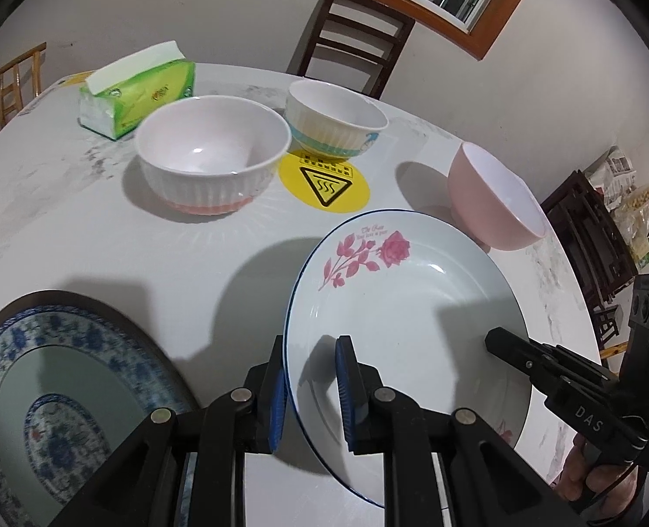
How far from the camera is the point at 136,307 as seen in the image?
5.39 inches

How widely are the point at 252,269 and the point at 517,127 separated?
168.9 centimetres

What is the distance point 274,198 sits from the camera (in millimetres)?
224

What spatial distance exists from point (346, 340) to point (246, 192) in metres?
0.112

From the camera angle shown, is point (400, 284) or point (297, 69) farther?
point (297, 69)

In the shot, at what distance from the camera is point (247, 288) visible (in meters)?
0.172

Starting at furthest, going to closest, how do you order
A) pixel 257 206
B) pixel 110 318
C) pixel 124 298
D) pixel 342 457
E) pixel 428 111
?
pixel 428 111
pixel 257 206
pixel 124 298
pixel 110 318
pixel 342 457

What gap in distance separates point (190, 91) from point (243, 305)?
30.1 cm

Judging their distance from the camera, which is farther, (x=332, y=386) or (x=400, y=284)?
(x=400, y=284)

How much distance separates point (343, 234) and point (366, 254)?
0.074ft

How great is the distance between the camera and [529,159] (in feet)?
4.248

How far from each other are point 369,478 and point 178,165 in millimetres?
253

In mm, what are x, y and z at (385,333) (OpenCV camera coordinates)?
(36, 41, 149)

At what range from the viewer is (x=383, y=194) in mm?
282

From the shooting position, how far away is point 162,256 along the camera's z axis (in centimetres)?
16.2

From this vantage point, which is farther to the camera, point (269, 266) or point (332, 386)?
point (269, 266)

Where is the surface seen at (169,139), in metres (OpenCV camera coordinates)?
(-0.123, -0.102, 0.173)

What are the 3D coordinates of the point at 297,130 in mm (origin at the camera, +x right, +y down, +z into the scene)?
(-25, -133, 243)

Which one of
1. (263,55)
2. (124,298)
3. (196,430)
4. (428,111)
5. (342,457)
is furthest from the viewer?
(428,111)

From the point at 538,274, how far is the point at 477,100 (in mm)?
1109

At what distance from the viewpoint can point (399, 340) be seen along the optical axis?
5.95 inches

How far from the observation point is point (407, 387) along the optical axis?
0.140 metres

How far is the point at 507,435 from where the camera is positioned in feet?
0.365
